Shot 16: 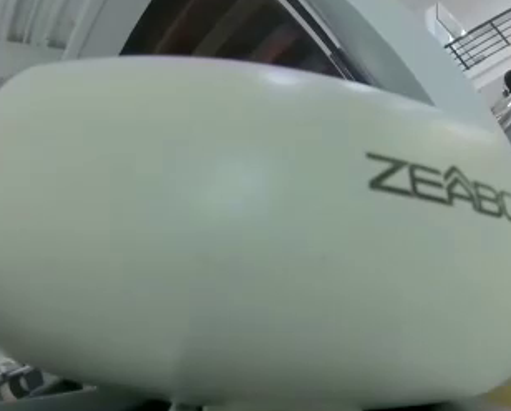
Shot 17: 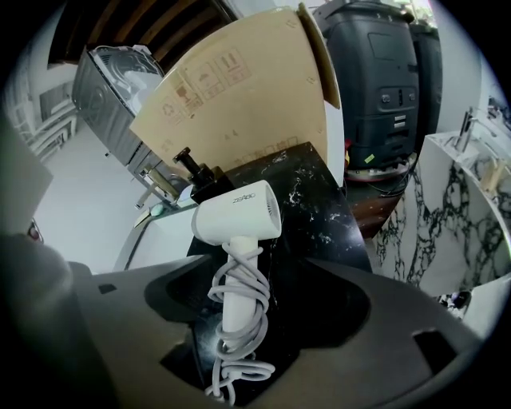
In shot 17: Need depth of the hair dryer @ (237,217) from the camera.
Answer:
Around 0.4 feet.
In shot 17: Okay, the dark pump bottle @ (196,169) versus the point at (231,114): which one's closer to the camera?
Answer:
The dark pump bottle @ (196,169).
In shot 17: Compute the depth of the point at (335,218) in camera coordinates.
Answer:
Around 0.5 feet.
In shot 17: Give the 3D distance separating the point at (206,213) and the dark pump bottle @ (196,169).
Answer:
Around 0.3 feet.
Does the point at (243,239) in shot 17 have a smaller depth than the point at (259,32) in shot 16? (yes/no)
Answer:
Yes.
